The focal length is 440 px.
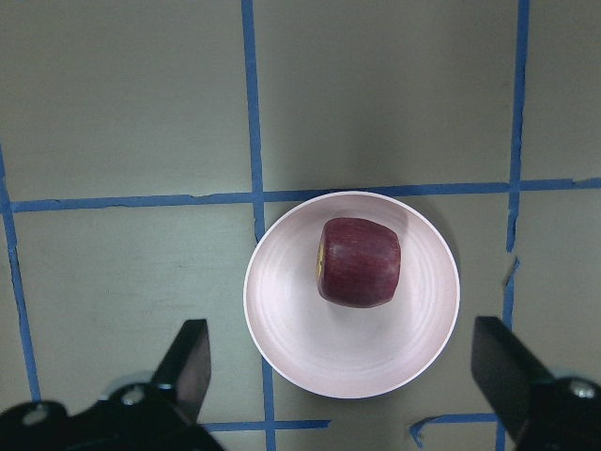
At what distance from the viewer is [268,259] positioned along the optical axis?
16.06 inches

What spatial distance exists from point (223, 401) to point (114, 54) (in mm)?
350

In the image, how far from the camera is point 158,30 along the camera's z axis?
38.6 centimetres

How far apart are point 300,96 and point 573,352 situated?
371 mm

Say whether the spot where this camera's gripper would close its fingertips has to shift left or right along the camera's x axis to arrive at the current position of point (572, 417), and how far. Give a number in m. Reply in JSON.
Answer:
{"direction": "right", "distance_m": 0.043}

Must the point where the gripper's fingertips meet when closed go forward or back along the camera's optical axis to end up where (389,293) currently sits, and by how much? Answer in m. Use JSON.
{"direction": "forward", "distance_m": 0.195}

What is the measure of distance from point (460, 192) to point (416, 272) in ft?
0.284

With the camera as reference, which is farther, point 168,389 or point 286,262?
point 286,262

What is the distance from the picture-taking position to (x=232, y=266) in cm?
42.6

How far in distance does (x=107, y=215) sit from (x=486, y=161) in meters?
0.359

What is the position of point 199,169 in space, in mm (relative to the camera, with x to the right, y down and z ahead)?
(-101, -50, 408)

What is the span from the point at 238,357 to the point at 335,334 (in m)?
0.102

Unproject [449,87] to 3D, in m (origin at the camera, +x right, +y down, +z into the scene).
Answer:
(0.127, -0.122, 0.395)

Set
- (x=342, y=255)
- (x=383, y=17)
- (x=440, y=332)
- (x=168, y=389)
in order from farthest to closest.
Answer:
(x=440, y=332) → (x=383, y=17) → (x=342, y=255) → (x=168, y=389)

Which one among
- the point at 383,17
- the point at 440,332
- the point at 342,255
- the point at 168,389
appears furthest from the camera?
the point at 440,332

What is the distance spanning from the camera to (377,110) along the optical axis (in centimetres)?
39.9

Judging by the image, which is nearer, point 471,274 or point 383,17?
point 383,17

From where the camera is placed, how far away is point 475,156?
0.406 meters

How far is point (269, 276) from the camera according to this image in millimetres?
415

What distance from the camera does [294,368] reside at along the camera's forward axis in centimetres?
42.1

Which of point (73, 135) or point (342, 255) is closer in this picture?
point (342, 255)

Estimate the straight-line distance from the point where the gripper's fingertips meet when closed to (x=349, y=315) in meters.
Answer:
0.276

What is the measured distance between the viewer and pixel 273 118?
400mm

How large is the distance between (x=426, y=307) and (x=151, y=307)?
0.881 feet

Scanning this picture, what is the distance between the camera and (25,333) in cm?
43.7

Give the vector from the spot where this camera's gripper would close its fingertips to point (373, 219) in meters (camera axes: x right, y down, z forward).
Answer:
(0.048, -0.043, 0.244)

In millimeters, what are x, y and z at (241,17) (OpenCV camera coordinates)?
(-58, -181, 384)
